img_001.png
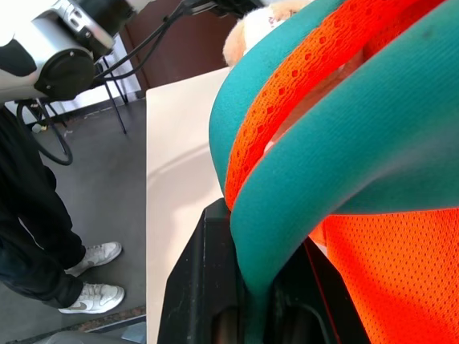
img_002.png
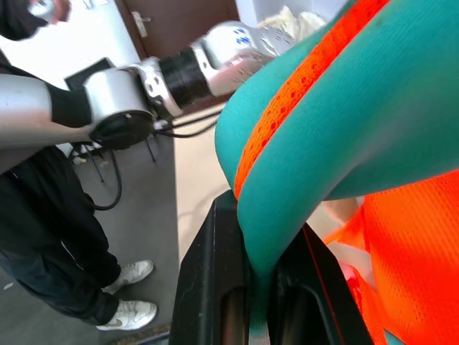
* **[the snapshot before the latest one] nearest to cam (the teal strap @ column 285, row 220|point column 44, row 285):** the teal strap @ column 285, row 220
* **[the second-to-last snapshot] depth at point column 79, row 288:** 36.9 inches
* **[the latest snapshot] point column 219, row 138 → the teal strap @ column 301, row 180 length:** 1.5 inches
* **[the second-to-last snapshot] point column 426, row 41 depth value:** 2.1 inches
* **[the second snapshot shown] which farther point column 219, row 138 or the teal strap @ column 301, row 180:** point column 219, row 138
